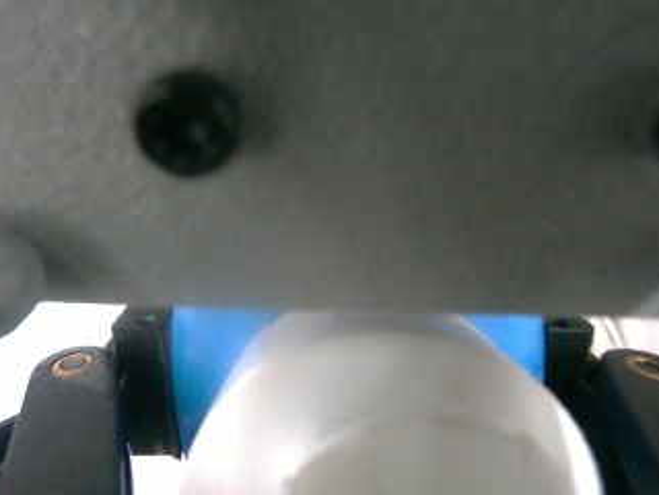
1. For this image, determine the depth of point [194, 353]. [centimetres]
Approximately 9.4 centimetres.
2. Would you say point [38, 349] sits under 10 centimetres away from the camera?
no
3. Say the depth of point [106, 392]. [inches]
About 3.2 inches from the camera.
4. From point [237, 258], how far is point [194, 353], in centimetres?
I get 4.7 centimetres.
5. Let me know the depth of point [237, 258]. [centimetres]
Approximately 5.6 centimetres.
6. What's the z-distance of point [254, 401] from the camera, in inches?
I'd estimate 2.8 inches.
